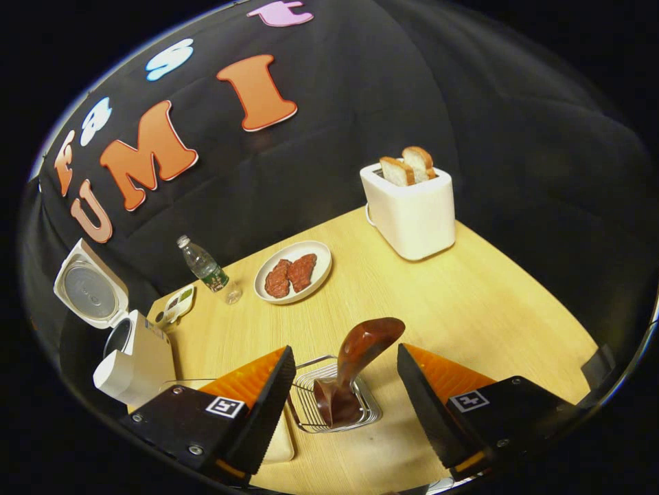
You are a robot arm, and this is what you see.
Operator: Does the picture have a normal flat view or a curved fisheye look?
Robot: Curved fisheye look
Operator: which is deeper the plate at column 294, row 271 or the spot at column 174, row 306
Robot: The spot at column 174, row 306.
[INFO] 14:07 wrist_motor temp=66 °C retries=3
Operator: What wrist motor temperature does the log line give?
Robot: 66 °C
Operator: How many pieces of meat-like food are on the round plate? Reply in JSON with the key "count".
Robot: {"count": 2}
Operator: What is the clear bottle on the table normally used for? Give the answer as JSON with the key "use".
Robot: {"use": "holding a drink"}
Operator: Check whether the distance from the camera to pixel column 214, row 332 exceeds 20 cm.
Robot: Yes.
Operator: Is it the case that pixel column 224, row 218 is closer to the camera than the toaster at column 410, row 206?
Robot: No.
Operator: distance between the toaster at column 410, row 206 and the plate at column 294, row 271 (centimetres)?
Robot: 29 cm.
